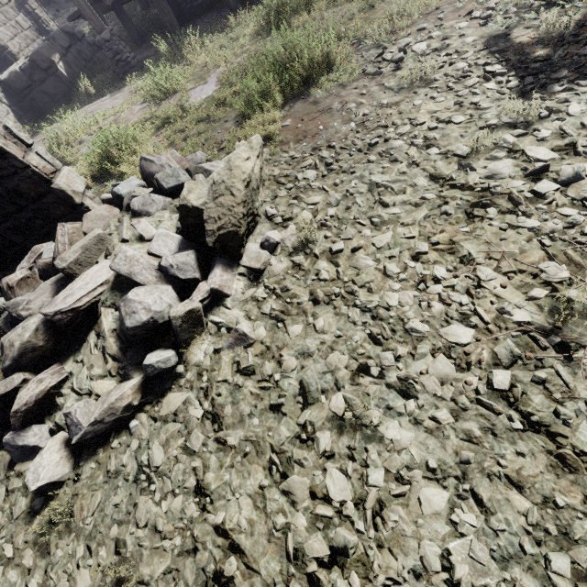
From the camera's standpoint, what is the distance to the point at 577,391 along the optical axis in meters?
2.00

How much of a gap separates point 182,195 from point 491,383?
3219 mm

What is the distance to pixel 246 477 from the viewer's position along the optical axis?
2.44 m

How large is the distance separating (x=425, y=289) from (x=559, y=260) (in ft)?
3.49

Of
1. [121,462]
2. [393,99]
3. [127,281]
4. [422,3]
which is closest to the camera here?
[121,462]

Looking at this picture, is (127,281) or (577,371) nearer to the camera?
(577,371)

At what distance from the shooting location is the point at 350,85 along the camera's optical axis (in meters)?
4.98

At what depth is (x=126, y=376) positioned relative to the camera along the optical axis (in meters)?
3.14

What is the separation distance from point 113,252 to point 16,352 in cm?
145

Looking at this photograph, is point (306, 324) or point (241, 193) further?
point (241, 193)

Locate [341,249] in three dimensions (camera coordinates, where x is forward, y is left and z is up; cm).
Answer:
(319, -52, 47)

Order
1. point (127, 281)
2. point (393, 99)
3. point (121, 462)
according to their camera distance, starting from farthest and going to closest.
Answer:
point (393, 99), point (127, 281), point (121, 462)

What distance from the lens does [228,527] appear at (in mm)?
2311

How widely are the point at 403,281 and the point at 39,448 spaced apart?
13.8ft

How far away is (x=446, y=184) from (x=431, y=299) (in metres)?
1.44

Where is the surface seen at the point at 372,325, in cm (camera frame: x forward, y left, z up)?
(271, -73, -29)

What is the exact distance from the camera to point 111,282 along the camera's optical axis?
135 inches

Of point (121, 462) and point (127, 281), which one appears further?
point (127, 281)

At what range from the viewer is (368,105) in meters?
4.48

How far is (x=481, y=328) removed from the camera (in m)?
2.39

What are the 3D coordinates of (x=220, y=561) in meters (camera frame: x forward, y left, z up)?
(2.22, 0.55, -2.03)

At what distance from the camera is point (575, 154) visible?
288 cm

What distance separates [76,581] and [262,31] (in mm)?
10670
